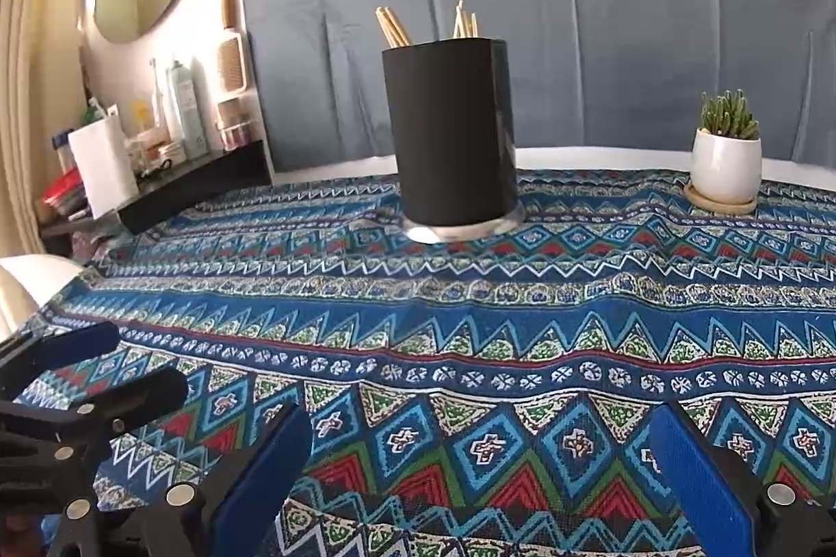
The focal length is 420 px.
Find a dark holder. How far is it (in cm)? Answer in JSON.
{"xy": [447, 89], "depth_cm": 29.1}
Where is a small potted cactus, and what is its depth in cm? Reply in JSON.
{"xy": [724, 173], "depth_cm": 34.1}
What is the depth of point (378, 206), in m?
0.430
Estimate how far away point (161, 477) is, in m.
0.145
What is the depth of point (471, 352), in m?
0.217
